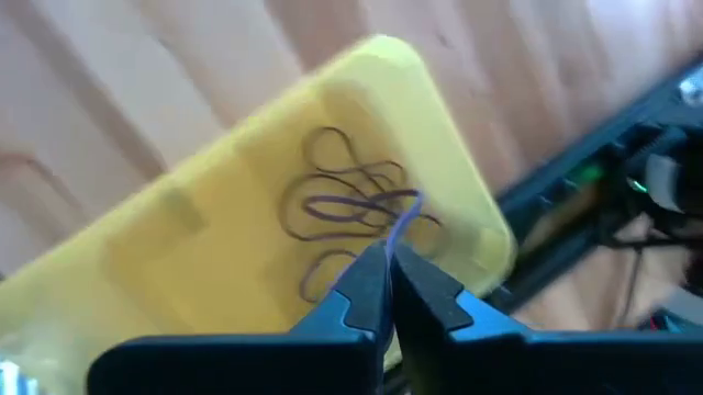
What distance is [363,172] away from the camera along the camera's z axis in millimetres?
211

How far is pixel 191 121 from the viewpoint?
0.596 ft

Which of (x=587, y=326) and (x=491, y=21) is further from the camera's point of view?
(x=587, y=326)

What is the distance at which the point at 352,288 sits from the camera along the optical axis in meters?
0.074

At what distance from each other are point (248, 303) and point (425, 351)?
16.3 cm

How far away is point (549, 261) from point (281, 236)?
18.2 centimetres

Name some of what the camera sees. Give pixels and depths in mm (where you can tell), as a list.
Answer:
- yellow basket (220, 252): 199 mm
- dark rubber band (405, 219)

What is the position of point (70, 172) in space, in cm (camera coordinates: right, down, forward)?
(-14.1, -1.2, 17.2)

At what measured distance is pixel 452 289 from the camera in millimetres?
74

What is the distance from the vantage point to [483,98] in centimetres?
22.4

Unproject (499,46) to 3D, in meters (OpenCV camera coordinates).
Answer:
(0.087, -0.094, 0.220)

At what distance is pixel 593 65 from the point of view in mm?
242

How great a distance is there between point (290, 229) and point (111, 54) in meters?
0.123

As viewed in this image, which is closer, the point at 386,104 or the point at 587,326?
the point at 386,104

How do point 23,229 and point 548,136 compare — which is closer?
point 23,229

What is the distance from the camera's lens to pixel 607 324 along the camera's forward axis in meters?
0.303

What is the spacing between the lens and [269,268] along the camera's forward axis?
0.685ft

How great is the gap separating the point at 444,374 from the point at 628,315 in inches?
13.28
